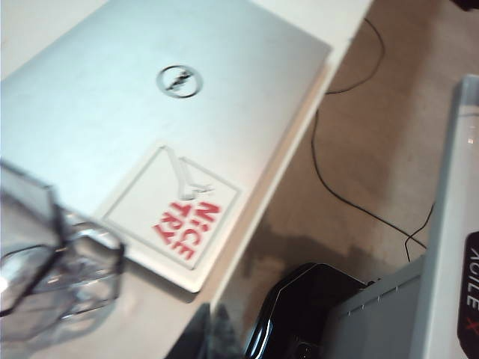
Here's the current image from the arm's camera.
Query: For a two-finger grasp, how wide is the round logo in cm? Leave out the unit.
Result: 4.2
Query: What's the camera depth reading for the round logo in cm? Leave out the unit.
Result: 32.4
